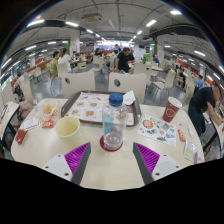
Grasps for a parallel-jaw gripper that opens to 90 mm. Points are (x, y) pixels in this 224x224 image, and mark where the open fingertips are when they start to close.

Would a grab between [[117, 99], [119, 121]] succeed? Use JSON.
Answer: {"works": true}

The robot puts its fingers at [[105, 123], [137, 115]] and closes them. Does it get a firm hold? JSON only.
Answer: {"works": false, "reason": "misses"}

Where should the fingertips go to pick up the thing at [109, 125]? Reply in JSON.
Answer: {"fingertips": [[100, 109], [129, 104]]}

